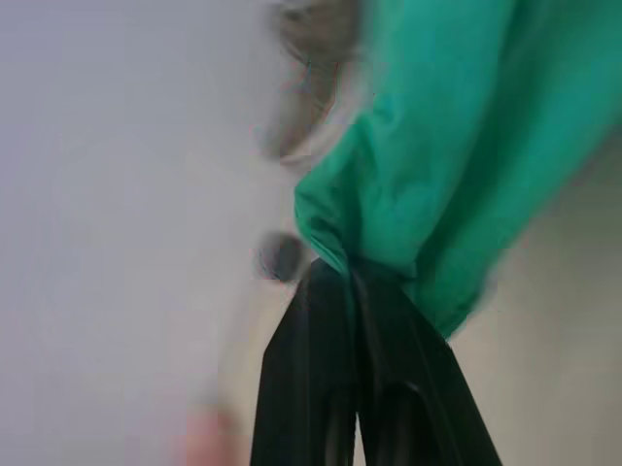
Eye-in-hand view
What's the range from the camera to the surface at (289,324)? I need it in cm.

7.0 centimeters

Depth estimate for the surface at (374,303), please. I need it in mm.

71 millimeters

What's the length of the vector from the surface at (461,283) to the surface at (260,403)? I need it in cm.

5.7 centimeters

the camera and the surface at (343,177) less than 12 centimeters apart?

yep

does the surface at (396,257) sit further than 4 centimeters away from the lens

yep

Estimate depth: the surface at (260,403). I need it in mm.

62 millimeters

